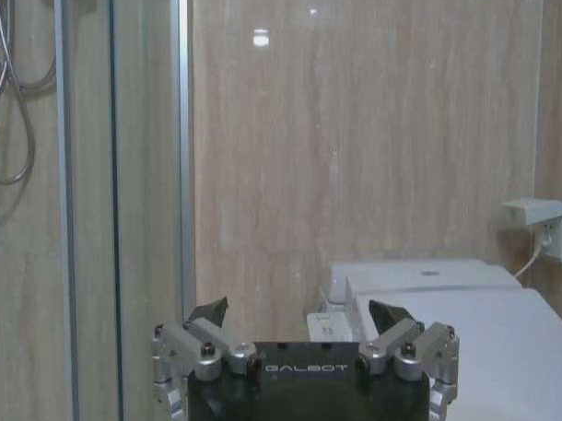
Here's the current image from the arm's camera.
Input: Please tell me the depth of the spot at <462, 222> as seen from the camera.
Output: 923mm
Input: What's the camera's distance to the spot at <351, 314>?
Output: 630mm
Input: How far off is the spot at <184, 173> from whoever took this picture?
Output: 825mm
